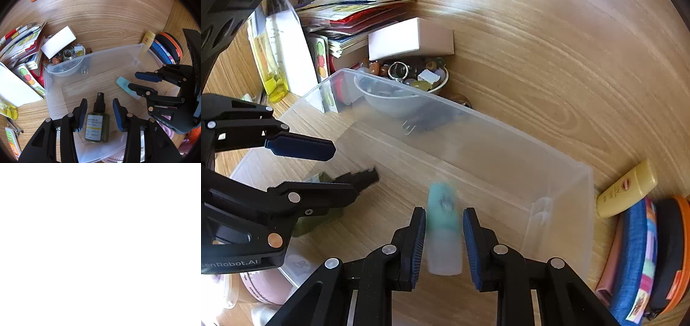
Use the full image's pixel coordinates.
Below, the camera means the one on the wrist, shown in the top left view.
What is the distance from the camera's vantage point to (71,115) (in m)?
0.073

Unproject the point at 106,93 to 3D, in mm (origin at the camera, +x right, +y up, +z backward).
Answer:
(14, -30, -178)

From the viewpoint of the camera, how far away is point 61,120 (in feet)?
0.216

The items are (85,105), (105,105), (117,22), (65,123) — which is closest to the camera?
(65,123)

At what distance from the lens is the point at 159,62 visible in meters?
0.151

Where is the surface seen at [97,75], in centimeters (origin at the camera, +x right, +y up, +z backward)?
(-0.9, 1.5, -20.1)

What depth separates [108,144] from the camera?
0.120 m

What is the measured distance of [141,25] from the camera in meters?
0.207

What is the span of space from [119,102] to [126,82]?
0.162 ft

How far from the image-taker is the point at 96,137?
0.091 metres

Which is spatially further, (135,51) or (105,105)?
(135,51)

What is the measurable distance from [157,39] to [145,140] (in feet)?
1.312

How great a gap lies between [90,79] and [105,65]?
52 millimetres

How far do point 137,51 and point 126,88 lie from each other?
0.115m

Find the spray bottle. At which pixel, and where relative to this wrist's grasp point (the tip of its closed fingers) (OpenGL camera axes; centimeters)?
[97,126], offset (-0.4, -3.4, 3.0)

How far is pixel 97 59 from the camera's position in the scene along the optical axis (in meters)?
0.154

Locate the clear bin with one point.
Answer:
(52, 95)

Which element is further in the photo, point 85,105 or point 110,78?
point 110,78

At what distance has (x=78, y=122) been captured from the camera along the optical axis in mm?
68
